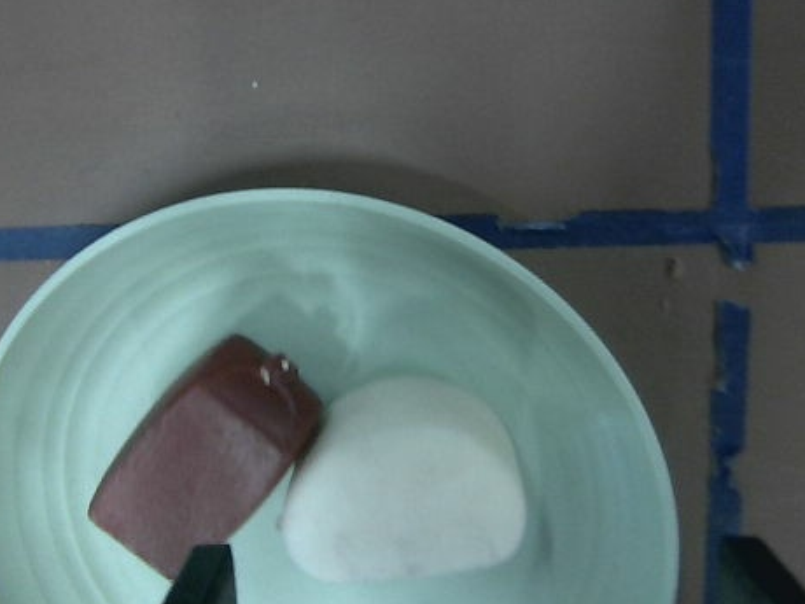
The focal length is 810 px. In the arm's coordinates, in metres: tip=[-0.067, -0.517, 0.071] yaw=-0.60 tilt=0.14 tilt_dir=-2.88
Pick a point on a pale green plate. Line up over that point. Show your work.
Pale green plate: pixel (364, 287)
Where the gripper would land: (473, 460)
Gap right in the image ≈ -0.030 m
Gap up in the image ≈ 0.039 m
Image right, in the arm's axes = (cos(yaw), sin(yaw)) = (cos(-0.60), sin(-0.60)) = (0.825, -0.565)
Image up, in the arm's axes = (-sin(yaw), cos(yaw)) = (0.565, 0.825)
Move = gap right · image right + gap up · image up = -0.030 · (0.825, -0.565) + 0.039 · (0.565, 0.825) = (-0.003, 0.049) m
New position = tip + move = (-0.067, -0.517) + (-0.003, 0.049) = (-0.070, -0.468) m
Length of the move = √((-0.003)² + 0.049²) = 0.049 m
Already lined up (within 0.02 m)? 0.049 ≥ 0.02, so no
